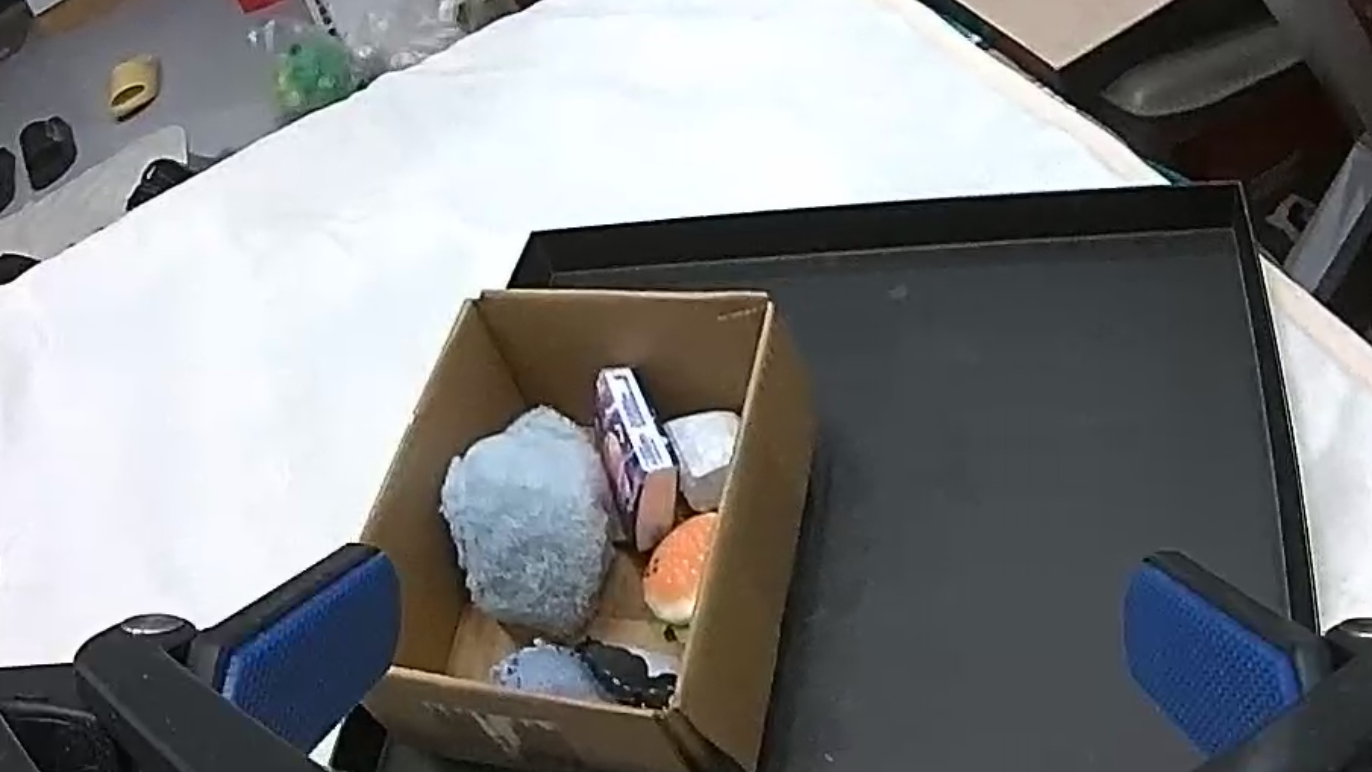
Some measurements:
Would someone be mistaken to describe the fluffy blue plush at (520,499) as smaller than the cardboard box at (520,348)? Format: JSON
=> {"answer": "no"}
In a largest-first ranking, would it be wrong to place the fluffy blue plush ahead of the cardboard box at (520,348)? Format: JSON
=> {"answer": "yes"}
